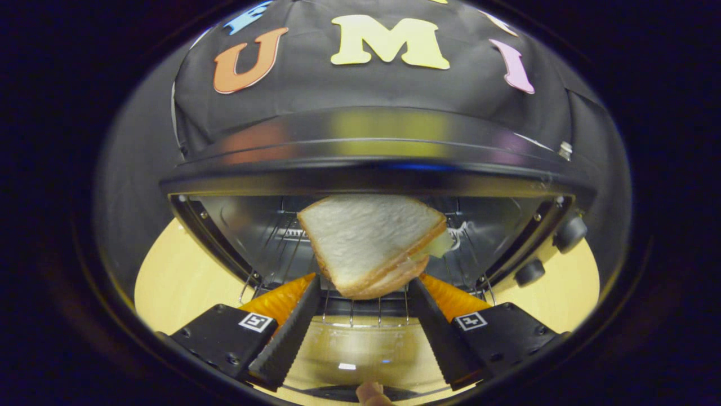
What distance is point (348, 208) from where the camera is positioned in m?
0.17

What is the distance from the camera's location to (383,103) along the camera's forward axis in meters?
0.41

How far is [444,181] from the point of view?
0.06 m

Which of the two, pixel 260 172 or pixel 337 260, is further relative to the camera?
pixel 337 260

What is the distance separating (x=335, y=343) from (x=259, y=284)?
110 mm

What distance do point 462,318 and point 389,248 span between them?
0.08 m

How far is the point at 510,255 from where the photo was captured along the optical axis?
0.11 metres

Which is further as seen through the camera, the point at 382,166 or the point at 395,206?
the point at 395,206

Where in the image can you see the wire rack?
(366,313)

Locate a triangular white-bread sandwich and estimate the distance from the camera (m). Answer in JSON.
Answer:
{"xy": [369, 239], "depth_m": 0.146}

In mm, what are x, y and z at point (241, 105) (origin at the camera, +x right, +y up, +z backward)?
(-392, 378, -384)

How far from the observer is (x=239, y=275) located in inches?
5.59

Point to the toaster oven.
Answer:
[372, 141]

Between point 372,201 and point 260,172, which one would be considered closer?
point 260,172

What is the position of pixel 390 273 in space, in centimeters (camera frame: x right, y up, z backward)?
(1.9, -5.4, -12.9)

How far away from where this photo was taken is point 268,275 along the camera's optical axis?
18.0cm

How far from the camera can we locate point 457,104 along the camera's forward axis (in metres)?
0.40

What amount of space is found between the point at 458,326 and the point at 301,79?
1.998 ft

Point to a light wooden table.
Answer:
(174,276)

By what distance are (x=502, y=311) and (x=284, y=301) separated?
0.13 meters

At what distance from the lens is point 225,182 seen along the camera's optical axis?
6.3 centimetres
